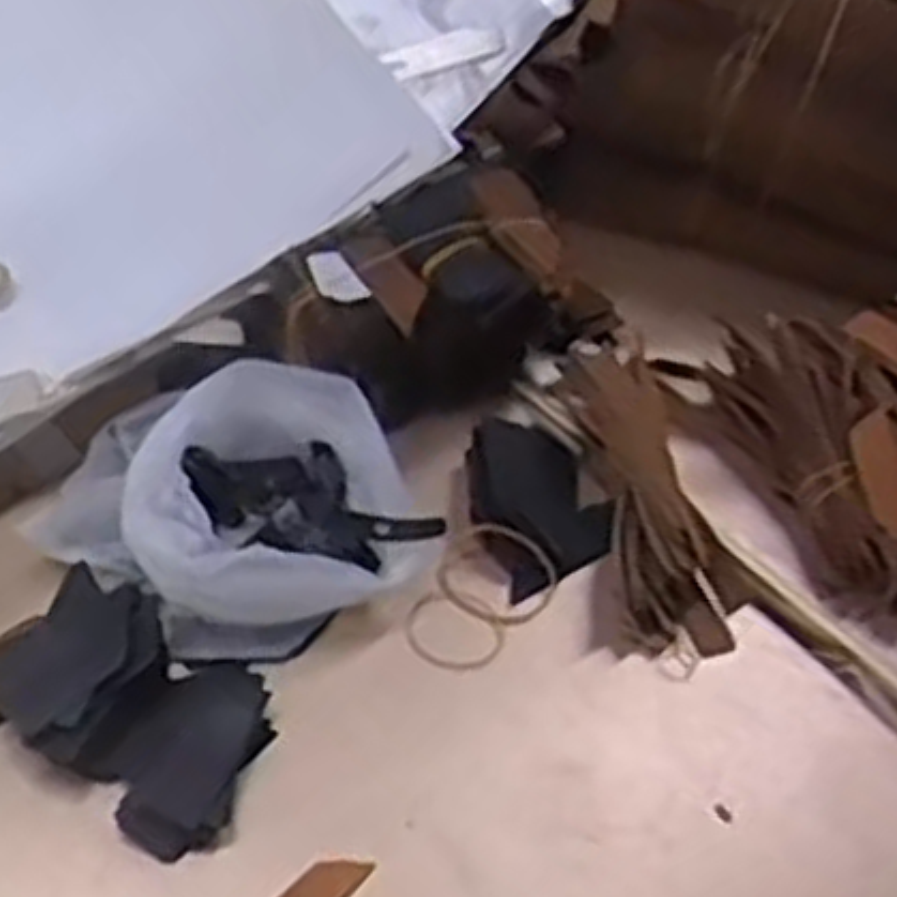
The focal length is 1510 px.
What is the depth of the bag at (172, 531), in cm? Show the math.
Edges: (56, 561), (350, 378)
Physical size ≈ 14.3 cm
Size in pixels = sqrt((350 - 56)^2 + (561 - 378)^2) = 346 px
Depth = focal length * physical size / size in pixels = 1510 * 14.3 / 346 = 62.4 cm
